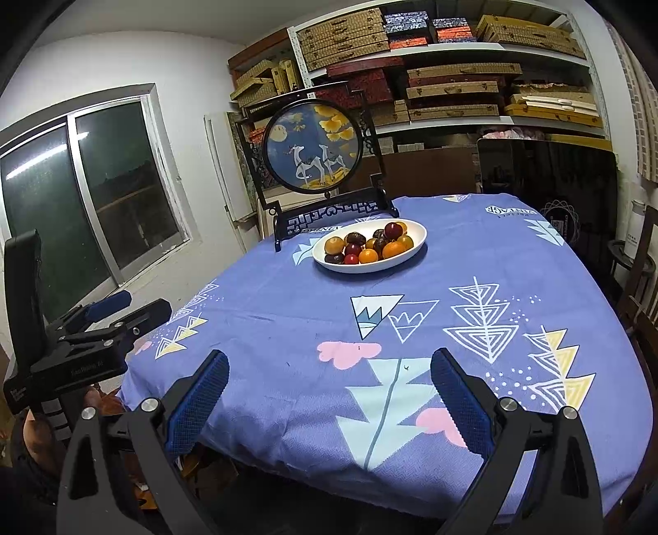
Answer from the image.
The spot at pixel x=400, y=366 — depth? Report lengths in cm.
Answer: 27.7
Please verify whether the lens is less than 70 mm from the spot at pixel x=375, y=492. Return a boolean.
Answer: False
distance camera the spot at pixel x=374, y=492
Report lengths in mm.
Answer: 166
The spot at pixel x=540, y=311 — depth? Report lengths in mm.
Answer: 264
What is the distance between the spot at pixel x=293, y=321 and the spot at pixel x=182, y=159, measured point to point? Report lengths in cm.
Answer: 146.7
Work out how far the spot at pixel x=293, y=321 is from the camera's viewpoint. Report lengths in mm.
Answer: 413
